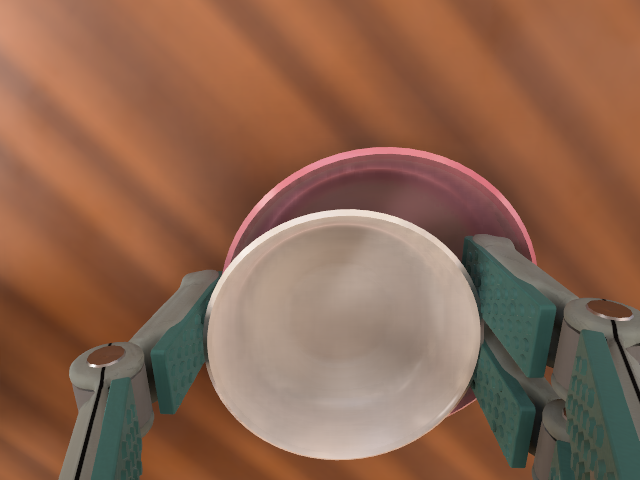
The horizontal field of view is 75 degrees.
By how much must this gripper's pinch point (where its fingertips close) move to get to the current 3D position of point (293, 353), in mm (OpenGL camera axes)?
(-16, -15, -13)

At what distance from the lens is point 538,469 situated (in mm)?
95

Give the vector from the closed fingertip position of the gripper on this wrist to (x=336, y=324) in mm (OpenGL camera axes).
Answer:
(-1, -5, -12)

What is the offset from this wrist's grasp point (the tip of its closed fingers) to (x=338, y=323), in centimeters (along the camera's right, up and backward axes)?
(-0.1, -0.4, -1.2)

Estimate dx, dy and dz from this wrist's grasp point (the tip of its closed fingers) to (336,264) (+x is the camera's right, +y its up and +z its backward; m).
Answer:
(-0.002, 0.016, -0.006)

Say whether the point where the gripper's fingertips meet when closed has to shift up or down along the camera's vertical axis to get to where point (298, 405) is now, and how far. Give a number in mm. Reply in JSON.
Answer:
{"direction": "down", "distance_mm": 32}

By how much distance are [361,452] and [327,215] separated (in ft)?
0.25

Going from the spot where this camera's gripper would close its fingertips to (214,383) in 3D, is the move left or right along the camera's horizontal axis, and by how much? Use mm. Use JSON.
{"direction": "left", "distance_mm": 37}

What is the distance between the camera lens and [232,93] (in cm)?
14.6

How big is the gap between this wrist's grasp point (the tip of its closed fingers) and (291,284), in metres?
0.02

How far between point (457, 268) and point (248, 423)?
76mm

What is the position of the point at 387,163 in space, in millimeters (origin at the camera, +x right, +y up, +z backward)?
(20, 23, -124)

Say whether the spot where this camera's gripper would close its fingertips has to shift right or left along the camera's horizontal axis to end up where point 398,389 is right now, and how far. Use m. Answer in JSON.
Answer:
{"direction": "right", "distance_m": 0.019}

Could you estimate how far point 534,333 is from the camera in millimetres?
89

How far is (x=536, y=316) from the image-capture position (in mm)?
88

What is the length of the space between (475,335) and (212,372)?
76 mm

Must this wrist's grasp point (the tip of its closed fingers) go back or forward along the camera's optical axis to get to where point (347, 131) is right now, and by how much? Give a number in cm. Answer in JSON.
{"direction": "forward", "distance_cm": 2.1}

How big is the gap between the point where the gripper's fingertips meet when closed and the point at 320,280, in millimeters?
14

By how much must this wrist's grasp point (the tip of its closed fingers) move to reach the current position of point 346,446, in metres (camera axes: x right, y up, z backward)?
(0.001, -0.041, -0.004)

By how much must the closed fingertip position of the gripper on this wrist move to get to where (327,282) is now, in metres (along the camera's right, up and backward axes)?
(-0.004, 0.010, -0.007)
